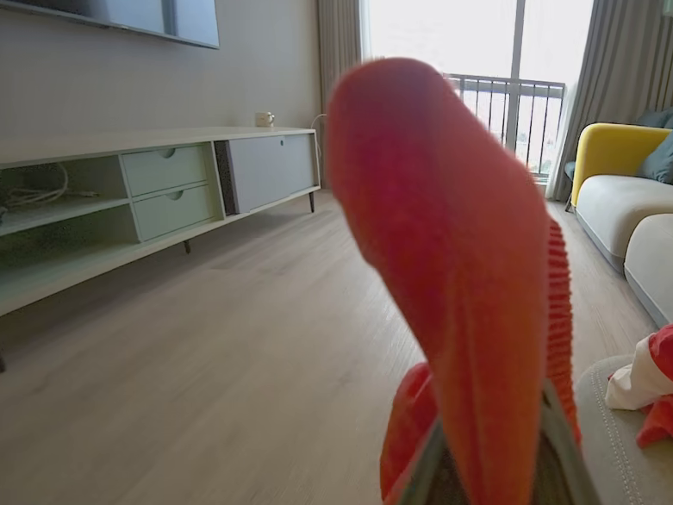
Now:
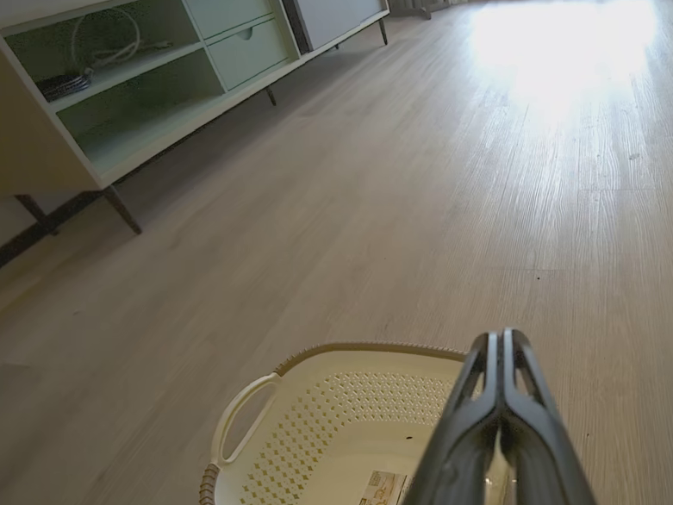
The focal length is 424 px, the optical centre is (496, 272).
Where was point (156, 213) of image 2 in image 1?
[29, 350]
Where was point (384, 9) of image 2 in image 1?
[316, 185]
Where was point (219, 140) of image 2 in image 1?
[117, 281]
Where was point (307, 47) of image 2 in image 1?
[233, 210]
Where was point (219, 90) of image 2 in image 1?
[134, 240]
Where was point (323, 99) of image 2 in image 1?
[239, 253]
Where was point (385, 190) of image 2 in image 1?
[281, 354]
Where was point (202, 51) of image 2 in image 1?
[126, 206]
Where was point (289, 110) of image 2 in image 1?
[201, 260]
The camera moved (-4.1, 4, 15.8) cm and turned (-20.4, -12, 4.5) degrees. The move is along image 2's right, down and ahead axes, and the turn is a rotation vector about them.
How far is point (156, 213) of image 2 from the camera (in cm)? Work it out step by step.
In image 1: (29, 350)
Lens distortion: too large to triangulate
Estimated depth ≈ 120.2 cm
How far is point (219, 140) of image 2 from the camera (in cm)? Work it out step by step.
In image 1: (117, 281)
Lens distortion: too large to triangulate
Estimated depth ≈ 160.0 cm
